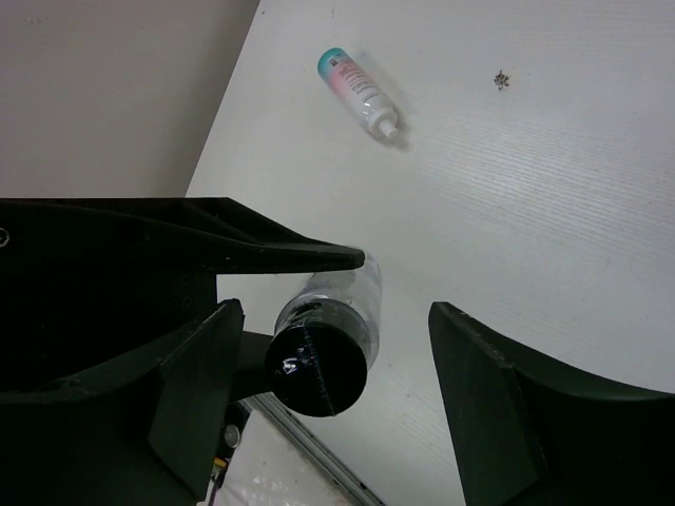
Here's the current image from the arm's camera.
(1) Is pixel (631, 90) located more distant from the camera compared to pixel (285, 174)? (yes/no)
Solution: no
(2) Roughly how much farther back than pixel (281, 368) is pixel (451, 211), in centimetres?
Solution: 31.0 centimeters
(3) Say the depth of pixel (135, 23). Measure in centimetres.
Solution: 66.3 centimeters
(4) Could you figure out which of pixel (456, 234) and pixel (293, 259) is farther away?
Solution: pixel (456, 234)
